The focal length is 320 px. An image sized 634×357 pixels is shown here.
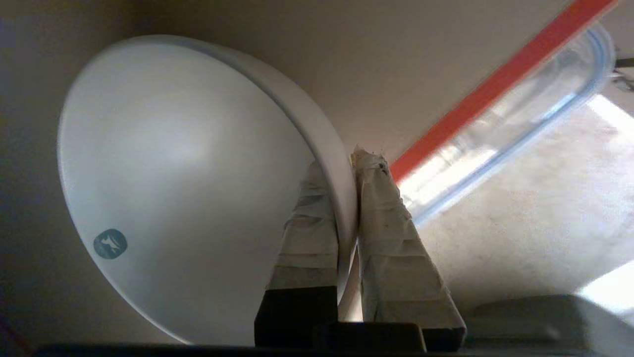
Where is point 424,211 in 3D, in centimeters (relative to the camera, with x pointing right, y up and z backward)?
(11.8, -3.6, -35.7)

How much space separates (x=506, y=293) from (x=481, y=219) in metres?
0.16

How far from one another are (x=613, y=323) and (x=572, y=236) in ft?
0.47

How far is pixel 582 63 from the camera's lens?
0.27m

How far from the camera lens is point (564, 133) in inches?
20.78

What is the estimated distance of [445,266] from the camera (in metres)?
0.66

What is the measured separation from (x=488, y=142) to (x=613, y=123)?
13.90 inches

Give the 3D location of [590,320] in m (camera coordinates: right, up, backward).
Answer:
(0.409, -0.211, -0.479)

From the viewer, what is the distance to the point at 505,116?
0.30 m

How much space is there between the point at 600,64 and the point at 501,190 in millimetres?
352

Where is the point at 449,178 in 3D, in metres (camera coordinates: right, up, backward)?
(0.136, 0.001, -0.335)

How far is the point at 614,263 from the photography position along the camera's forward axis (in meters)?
0.55

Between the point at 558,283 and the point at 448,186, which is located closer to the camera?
the point at 448,186

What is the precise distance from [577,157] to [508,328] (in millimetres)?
306

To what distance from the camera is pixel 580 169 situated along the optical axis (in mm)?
530

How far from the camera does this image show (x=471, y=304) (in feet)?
2.16

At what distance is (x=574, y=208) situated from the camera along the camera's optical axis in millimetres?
549

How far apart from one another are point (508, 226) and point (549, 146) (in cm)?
15.8

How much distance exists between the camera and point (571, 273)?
22.80 inches
